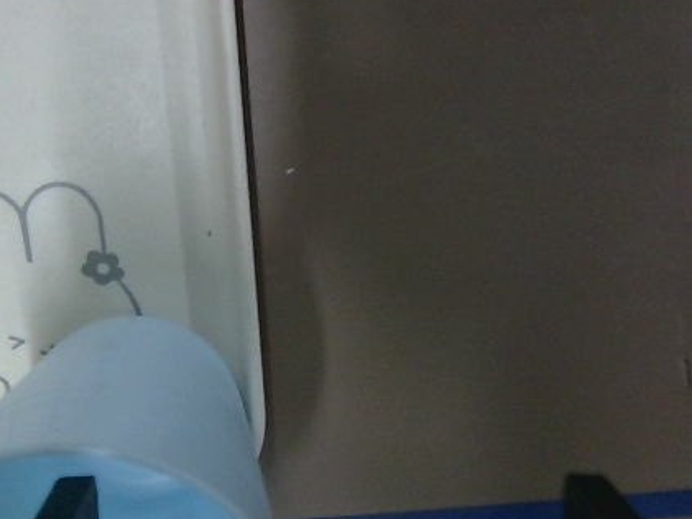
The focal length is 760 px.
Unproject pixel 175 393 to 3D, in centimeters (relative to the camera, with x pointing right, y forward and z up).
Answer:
(-3.6, 15.9, -2.8)

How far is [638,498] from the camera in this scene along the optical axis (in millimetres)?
246

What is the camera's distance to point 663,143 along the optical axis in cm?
21.0

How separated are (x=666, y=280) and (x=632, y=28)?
0.07 metres

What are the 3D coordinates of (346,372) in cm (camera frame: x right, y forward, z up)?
(0.0, 22.0, -3.2)

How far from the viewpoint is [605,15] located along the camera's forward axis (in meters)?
0.20

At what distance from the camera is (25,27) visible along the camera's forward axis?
0.18 meters

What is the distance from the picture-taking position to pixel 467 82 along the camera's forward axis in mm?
198

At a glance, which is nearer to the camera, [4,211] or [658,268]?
[4,211]

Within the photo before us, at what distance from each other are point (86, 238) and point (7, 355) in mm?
41

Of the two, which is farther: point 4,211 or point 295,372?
point 295,372

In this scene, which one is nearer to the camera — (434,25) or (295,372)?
(434,25)

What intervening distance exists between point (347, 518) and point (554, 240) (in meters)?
0.10

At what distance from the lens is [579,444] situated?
0.24 m

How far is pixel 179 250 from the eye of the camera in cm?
20.0

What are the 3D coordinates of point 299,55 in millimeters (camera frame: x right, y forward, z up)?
(-12, 190, 52)

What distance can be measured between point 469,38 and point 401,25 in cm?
1.8

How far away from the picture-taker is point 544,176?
0.684 feet

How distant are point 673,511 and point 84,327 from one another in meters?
0.19

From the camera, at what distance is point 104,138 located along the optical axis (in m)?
0.19

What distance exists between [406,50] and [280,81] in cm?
3.3
